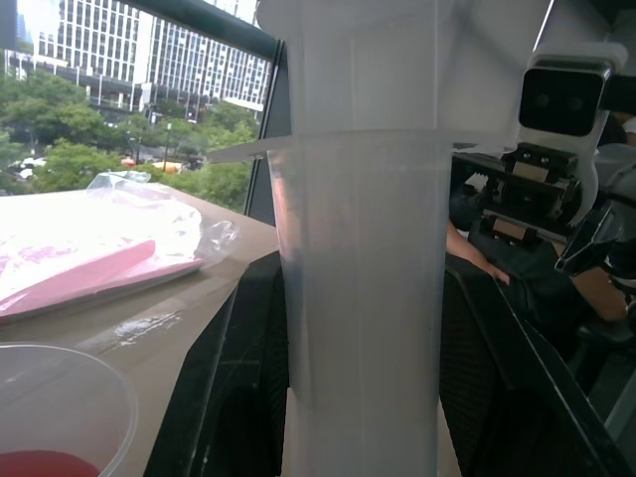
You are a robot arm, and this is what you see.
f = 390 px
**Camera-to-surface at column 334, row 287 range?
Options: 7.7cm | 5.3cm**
7.7cm

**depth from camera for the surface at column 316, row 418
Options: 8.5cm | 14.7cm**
8.5cm

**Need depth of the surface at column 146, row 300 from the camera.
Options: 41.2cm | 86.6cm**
41.2cm

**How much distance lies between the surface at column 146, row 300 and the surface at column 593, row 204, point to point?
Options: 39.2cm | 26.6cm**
39.2cm

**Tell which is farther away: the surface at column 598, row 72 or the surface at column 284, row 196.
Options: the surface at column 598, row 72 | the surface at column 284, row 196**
the surface at column 598, row 72

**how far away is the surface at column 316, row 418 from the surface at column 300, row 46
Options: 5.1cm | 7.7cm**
7.7cm

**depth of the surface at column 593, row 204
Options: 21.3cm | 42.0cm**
21.3cm

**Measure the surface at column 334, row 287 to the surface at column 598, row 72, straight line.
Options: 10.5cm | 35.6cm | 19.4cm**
19.4cm

